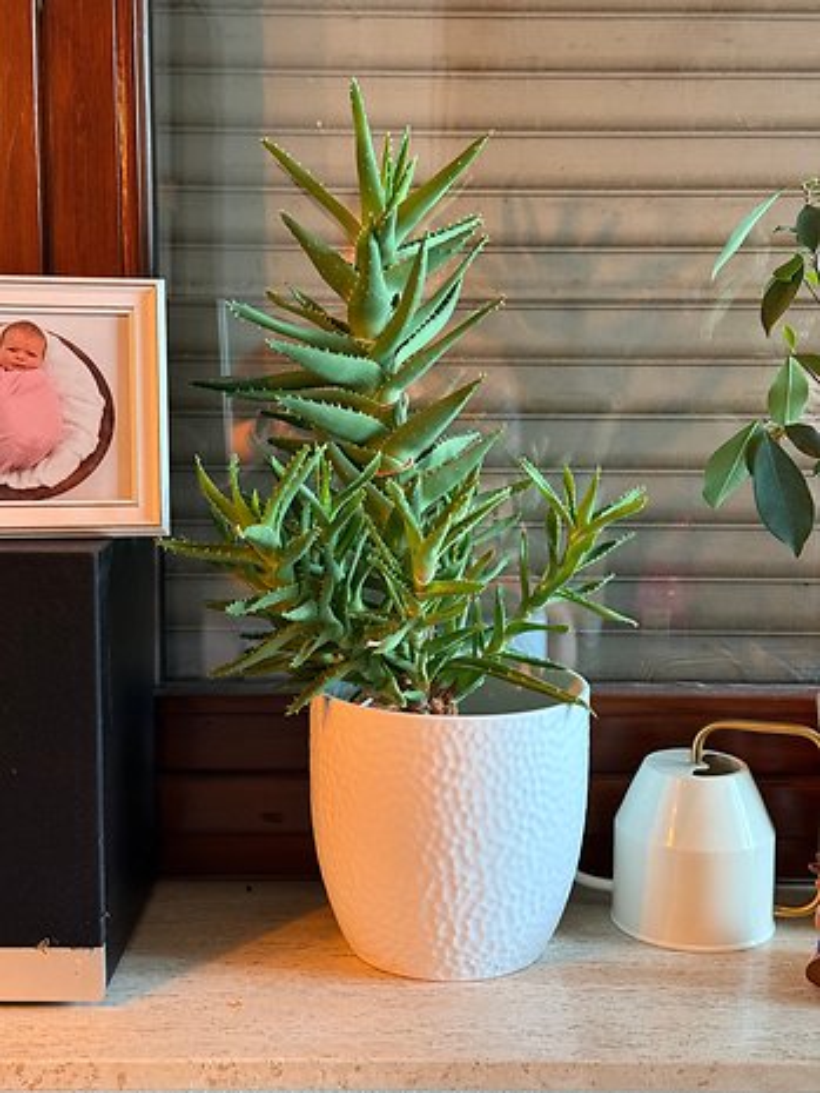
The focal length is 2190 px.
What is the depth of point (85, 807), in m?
1.363
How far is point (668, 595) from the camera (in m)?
1.583
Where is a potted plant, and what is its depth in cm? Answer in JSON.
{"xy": [412, 591], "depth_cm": 135.5}
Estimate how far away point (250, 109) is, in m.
1.530
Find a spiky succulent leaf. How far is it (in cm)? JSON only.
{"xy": [365, 158], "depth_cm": 138.1}
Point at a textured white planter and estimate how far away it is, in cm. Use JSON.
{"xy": [449, 830], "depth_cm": 137.3}
